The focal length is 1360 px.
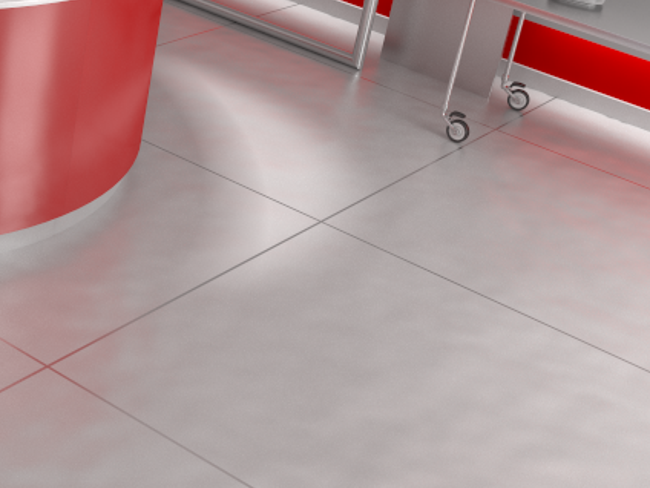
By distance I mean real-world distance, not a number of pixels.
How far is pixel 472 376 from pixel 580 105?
9.18 ft

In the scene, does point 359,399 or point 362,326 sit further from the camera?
point 362,326

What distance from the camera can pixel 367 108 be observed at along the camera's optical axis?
6.17m

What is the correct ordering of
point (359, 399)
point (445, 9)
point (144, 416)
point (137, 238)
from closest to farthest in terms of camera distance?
point (144, 416) → point (359, 399) → point (137, 238) → point (445, 9)

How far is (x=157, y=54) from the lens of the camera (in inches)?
247

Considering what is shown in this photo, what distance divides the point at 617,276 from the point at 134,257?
1796mm

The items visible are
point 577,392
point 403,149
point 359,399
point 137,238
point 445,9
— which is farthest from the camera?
point 445,9

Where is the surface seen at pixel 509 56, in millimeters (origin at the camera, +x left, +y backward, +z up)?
(-842, -6422, 867)

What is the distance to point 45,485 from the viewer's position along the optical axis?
132 inches

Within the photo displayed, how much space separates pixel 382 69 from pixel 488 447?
3078mm

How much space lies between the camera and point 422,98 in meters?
6.41

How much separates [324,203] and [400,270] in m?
0.51

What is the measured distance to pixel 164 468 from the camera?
11.6 feet

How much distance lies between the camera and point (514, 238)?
5238 millimetres

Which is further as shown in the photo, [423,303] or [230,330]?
[423,303]

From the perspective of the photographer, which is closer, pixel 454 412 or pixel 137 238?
pixel 454 412

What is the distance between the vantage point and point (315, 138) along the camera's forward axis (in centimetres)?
572

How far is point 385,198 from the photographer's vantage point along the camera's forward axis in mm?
5328

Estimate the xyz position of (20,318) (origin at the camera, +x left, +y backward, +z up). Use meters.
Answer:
(0.91, -4.01, -0.22)

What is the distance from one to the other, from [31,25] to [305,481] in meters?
1.55

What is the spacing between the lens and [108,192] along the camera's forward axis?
4810 millimetres

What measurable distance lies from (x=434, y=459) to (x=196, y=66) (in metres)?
2.91

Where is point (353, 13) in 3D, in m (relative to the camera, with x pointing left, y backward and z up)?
(-0.15, -7.23, 1.22)
